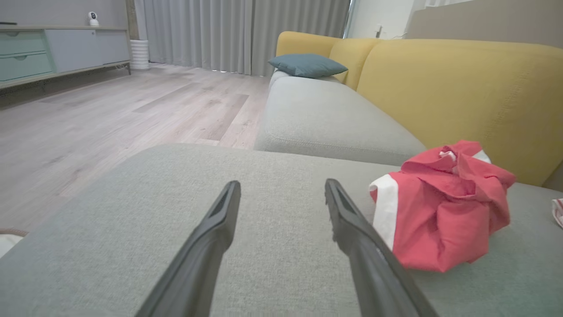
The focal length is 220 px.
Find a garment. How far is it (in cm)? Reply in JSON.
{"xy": [444, 211], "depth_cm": 22.6}
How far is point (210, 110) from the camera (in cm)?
174.2
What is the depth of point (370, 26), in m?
2.261
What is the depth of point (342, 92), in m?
1.214
